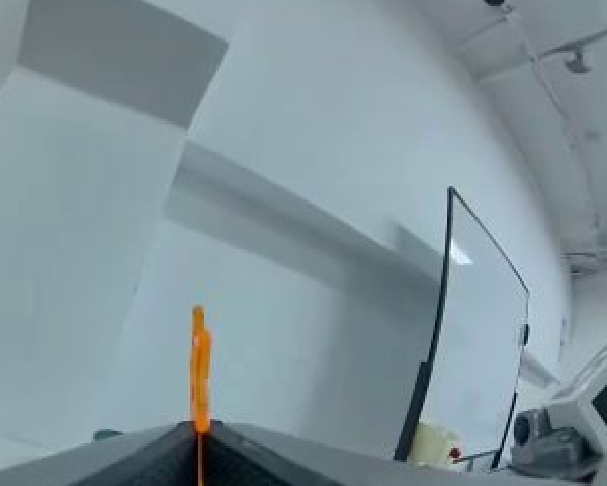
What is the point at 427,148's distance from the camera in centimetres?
136.9

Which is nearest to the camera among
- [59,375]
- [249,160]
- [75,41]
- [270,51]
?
[59,375]

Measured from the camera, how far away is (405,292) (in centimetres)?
137.8

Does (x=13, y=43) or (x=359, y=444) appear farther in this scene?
(x=359, y=444)

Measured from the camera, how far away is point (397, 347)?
1.317 m

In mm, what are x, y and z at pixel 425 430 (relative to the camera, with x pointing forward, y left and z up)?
(794, -373, -501)

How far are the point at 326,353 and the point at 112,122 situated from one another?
0.949 meters

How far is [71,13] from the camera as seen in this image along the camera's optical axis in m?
0.400

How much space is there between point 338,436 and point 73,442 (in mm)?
960

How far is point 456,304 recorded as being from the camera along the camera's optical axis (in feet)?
3.300

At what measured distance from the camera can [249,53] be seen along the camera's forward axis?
2.693 ft

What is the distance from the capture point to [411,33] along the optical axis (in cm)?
158.2

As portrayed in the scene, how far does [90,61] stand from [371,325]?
1.215 m

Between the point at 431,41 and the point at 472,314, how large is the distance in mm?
1584

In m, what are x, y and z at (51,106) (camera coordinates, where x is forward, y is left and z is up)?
(0.442, 0.465, 0.293)

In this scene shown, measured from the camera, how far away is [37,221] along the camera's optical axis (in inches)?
15.89

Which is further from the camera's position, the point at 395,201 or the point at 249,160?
the point at 395,201

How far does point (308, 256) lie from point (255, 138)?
429mm

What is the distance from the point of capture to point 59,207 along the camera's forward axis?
43.3 cm

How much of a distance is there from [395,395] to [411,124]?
1142 millimetres

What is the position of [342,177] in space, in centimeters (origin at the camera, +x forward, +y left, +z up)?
(96.2, -12.2, 19.8)

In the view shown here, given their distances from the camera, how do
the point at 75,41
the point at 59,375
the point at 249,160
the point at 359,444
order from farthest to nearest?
the point at 359,444 → the point at 249,160 → the point at 75,41 → the point at 59,375

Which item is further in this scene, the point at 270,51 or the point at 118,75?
the point at 270,51
